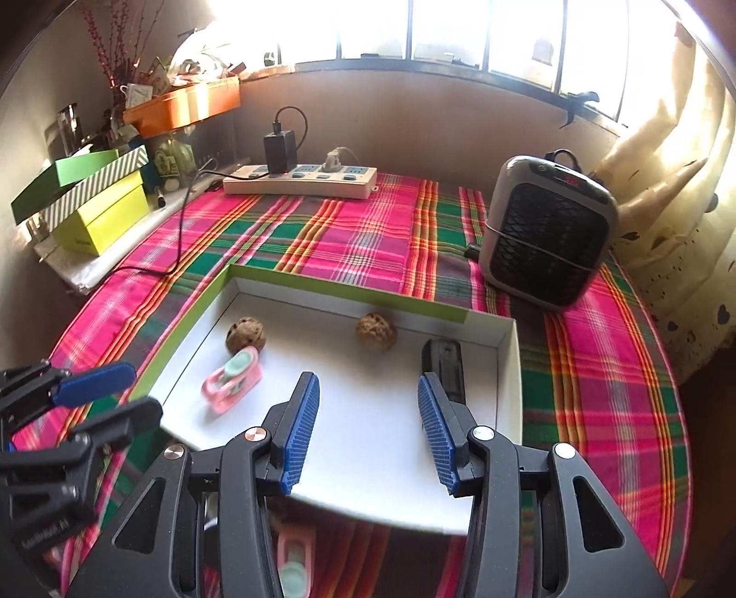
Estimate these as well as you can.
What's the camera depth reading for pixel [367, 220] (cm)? ~33.8 cm.
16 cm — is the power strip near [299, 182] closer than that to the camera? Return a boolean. False
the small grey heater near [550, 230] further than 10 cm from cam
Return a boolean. True
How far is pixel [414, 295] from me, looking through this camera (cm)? ~25.1 cm.
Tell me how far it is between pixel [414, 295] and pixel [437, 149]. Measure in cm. ~36.1 cm.
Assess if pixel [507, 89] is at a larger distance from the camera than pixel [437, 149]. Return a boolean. False
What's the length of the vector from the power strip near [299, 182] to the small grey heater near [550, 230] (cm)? ~33.8 cm.
